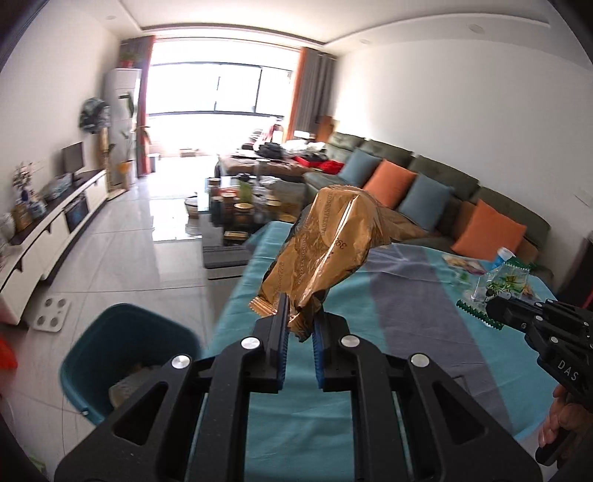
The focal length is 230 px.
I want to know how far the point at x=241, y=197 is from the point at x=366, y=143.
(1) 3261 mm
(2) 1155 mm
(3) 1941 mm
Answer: 3
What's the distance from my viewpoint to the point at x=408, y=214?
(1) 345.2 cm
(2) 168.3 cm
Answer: 2
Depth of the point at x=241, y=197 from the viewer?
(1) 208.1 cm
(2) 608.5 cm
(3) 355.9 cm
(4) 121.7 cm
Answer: 4
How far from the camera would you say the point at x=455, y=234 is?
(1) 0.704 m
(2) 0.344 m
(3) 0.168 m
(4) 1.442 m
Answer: 4
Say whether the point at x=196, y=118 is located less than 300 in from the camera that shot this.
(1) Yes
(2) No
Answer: 1
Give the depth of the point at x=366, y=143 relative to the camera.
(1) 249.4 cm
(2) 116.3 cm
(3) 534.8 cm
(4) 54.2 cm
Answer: 1
